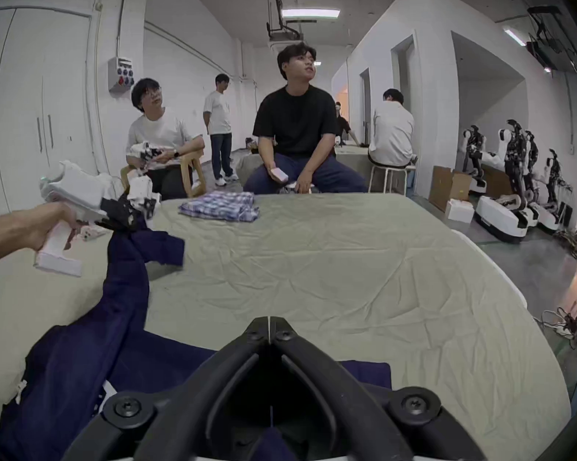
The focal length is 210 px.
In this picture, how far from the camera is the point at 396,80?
2628 mm
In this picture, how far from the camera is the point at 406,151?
1634 mm
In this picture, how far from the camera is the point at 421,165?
2359 mm
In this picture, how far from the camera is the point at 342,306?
351 mm
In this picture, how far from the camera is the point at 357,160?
2273 mm
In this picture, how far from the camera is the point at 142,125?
1058 mm
